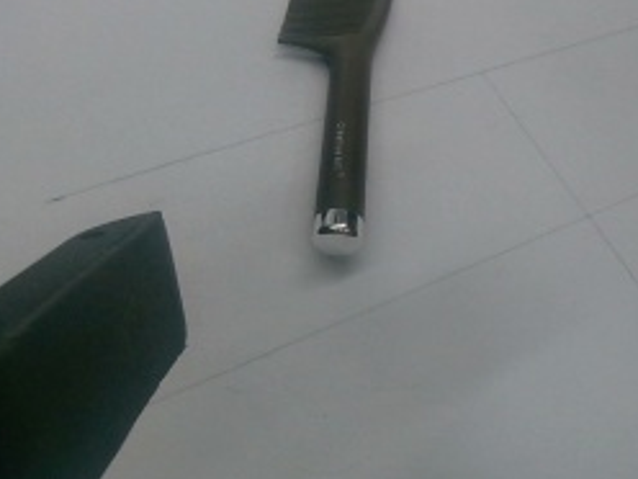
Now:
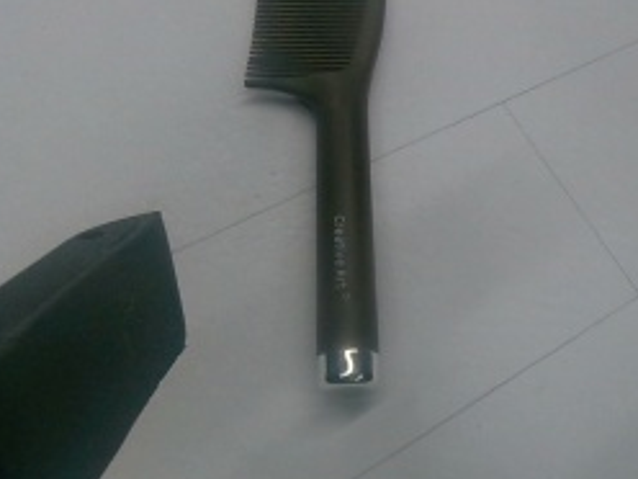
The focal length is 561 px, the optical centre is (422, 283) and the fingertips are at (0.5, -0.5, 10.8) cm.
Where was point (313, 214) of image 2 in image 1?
[322, 135]
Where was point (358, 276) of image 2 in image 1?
[352, 165]
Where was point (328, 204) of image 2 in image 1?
[332, 121]
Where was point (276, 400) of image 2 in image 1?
[279, 261]
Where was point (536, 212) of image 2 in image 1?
[504, 149]
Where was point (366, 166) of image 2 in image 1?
[366, 102]
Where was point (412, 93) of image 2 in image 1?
[410, 60]
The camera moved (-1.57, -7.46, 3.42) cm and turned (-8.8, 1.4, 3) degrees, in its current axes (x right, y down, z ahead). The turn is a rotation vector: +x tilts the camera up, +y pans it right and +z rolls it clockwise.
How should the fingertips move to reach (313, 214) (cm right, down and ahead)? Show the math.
Same point in image 1: (322, 135)
Lens distortion: small
Without the rotation = (322, 135) rotated by (8.8, -1.4, -3) degrees = (291, 43)
Shift in y = 43 - 214 = -171 px
Pixels from centre = 43 - 283 = -240 px
Depth = (focal length * move down - pixels from centre * move ahead) / shift = (561 * (-7.46) - (-240) * 3.42) / (-171) = (-4185.06 - (-820.8)) / (-171) = -3364.26 / (-171) = 19.7 cm
Right of the camera = (x - centre x) * depth / focal length = (313 - 422) * 19.7 / 561 = -3.8 cm
Down from the camera = (y - centre y) * depth / focal length = (214 - 283) * 19.7 / 561 = -2.4 cm
Offset = (right, down, depth) - fingertips = (-3.8, -2.4, 19.7) - (0.5, -0.5, 10.8) = (-4.3, -1.9, 8.9) cm
Between the fingers? no
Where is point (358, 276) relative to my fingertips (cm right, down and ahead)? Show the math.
Same point in image 1: (352, 165)
Lens distortion: small
Without the rotation = (352, 165) rotated by (8.8, -1.4, -3) degrees = (326, 75)
Shift in y = 75 - 276 = -201 px
Pixels from centre = 75 - 283 = -208 px
Depth = (focal length * move down - pixels from centre * move ahead) / shift = (561 * (-7.46) - (-208) * 3.42) / (-201) = (-4185.06 - (-711.36)) / (-201) = -3473.7 / (-201) = 17.3 cm
Right of the camera = (x - centre x) * depth / focal length = (358 - 422) * 17.3 / 561 = -2.0 cm
Down from the camera = (y - centre y) * depth / focal length = (276 - 283) * 17.3 / 561 = -0.2 cm
Offset = (right, down, depth) - fingertips = (-2.0, -0.2, 17.3) - (0.5, -0.5, 10.8) = (-2.5, 0.3, 6.5) cm
Between the fingers? no
